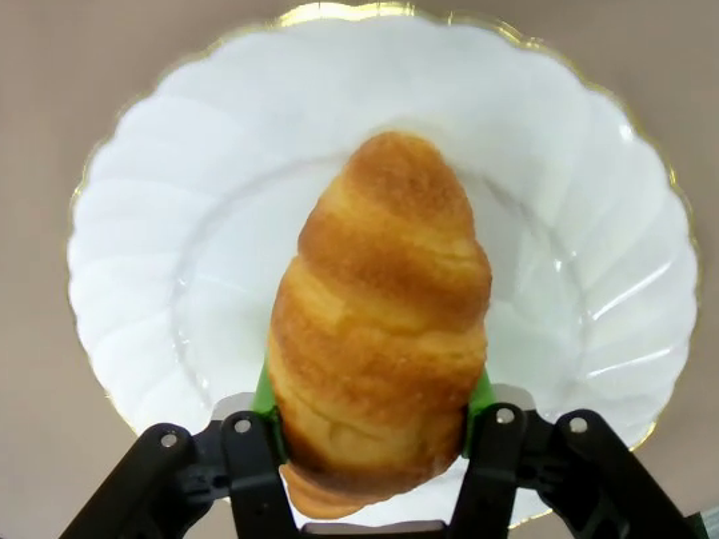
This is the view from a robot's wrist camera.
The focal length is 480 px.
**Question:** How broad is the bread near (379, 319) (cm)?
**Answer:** 5.7 centimetres.

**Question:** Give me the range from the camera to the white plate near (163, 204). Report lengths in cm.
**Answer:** 13.8 centimetres.

